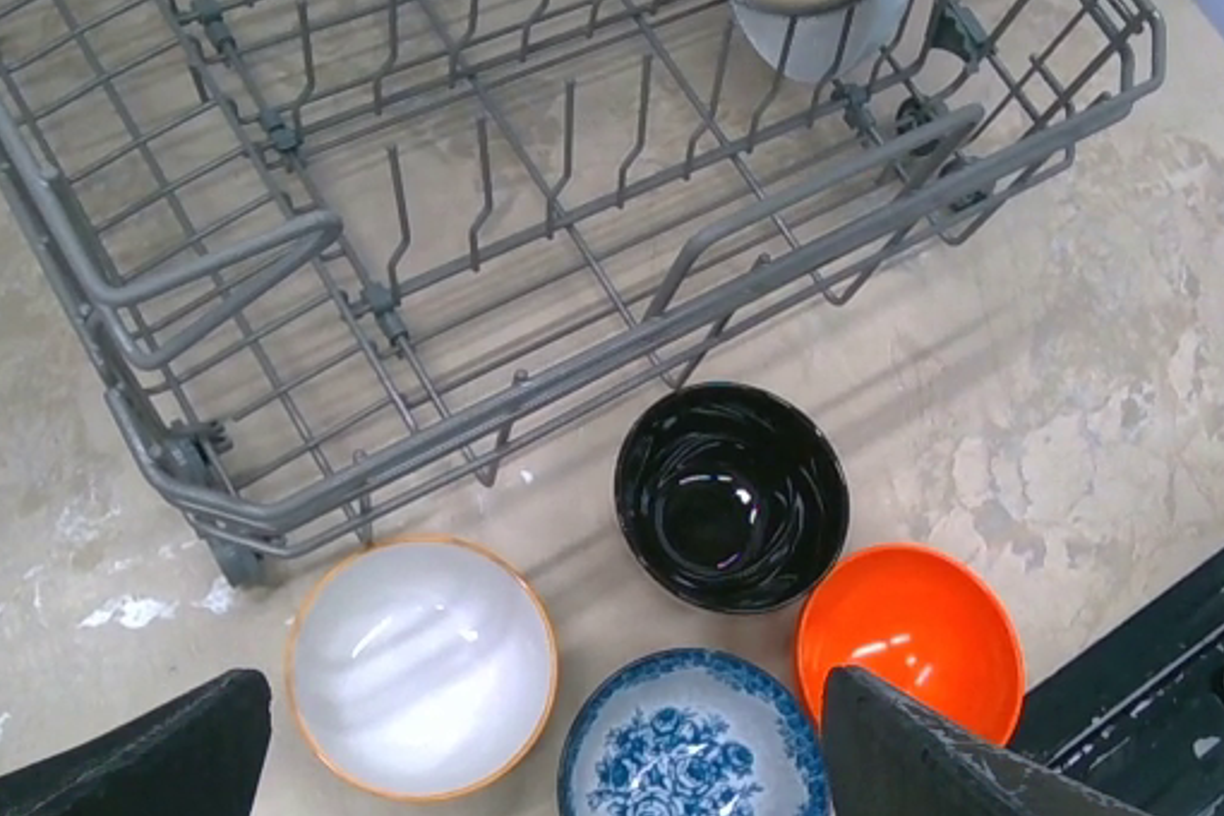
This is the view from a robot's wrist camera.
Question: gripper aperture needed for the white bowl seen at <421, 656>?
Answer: 0.116 m.

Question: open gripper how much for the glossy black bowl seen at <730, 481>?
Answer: 0.111 m.

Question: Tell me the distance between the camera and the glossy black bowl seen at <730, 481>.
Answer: 0.475 m.

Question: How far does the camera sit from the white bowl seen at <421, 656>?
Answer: 0.430 m.

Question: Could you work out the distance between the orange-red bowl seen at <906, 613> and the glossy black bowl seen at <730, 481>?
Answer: 0.108 m.

